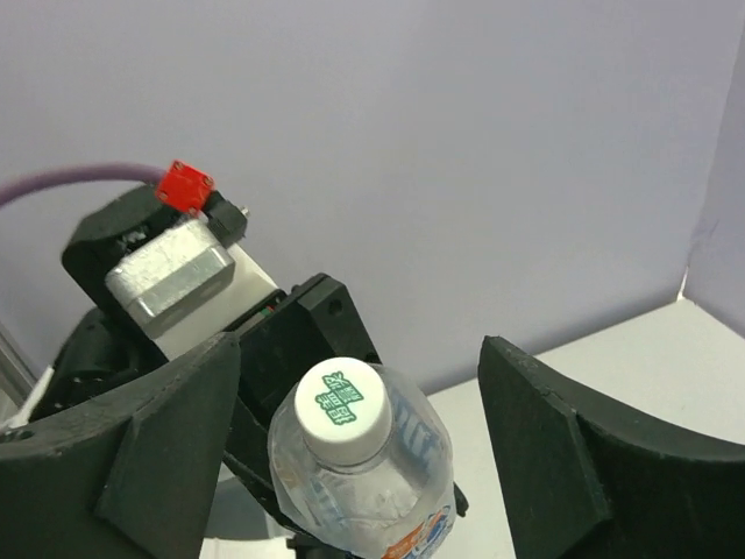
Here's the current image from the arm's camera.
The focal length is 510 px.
- gripper aperture needed for the white cap at x=341, y=407?
1. 3 cm
2. 6 cm
- 1
- Roughly how far is the white cap at x=341, y=407 from the bottle at x=359, y=439 in the actual scene? A rough figure will do.
- 1 cm
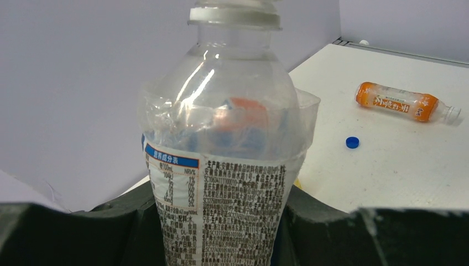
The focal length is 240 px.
- gripper aperture needed for the bottle at x=417, y=105?
1. 6 cm
2. 3 cm
3. 1 cm
- 1
